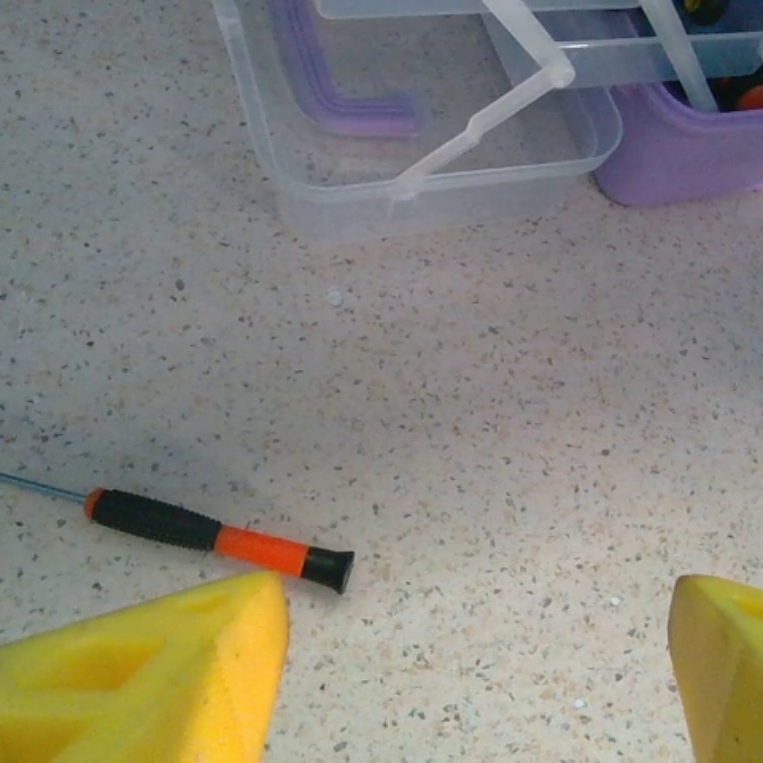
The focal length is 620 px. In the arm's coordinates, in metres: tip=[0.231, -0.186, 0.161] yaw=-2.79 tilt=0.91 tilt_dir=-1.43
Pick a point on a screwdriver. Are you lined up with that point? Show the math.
Screwdriver: pixel (216, 538)
Where the gripper would land if lowered vertically: (371, 631)
Offset right in the image ≈ -0.057 m
Offset up in the image ≈ 0.030 m
Image right, in the arm's axes = (cos(yaw), sin(yaw)) = (cos(-2.79), sin(-2.79)) = (-0.939, -0.344)
Image up, in the arm's axes = (-sin(yaw), cos(yaw)) = (0.344, -0.939)
Move = offset right × image right + offset up × image up = -0.057 × (-0.939, -0.344) + 0.030 × (0.344, -0.939) = (0.064, -0.009) m
Target = tip + move = (0.231, -0.186) + (0.064, -0.009) = (0.295, -0.195) m
Distance to move = √(0.064² + (-0.009)²) = 0.065 m
Lined up (within 0.02 m)? 0.065 ≥ 0.02, so no
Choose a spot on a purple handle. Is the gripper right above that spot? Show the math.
Purple handle: pixel (323, 108)
Where the gripper would land if lowered vertically: (371, 631)
Offset right in the image ≈ -0.042 m
Offset up in the image ≈ 0.239 m
Image right, in the arm's axes = (cos(yaw), sin(yaw)) = (cos(-2.79), sin(-2.79)) = (-0.939, -0.344)
Image up, in the arm's axes = (-sin(yaw), cos(yaw)) = (0.344, -0.939)
Move = offset right × image right + offset up × image up = -0.042 × (-0.939, -0.344) + 0.239 × (0.344, -0.939) = (0.122, -0.210) m
Target = tip + move = (0.231, -0.186) + (0.122, -0.210) = (0.353, -0.396) m
Distance to move = √(0.122² + (-0.210)²) = 0.243 m
Lined up (within 0.02 m)? 0.243 ≥ 0.02, so no
